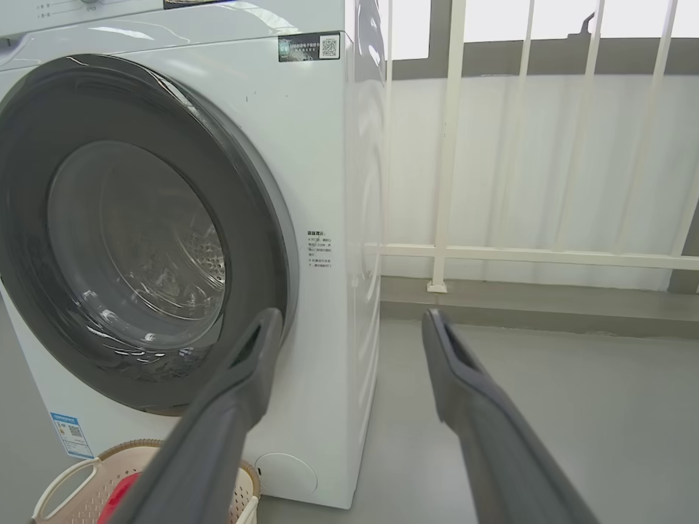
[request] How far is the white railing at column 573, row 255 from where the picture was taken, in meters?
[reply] 1.198 m
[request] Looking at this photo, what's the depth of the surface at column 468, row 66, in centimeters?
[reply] 111.7 cm
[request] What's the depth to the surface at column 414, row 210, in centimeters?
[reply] 127.9 cm
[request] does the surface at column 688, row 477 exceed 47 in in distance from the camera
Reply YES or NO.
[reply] NO
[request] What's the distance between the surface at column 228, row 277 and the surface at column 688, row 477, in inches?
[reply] 34.4 in
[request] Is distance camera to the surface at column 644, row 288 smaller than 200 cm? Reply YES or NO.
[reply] YES
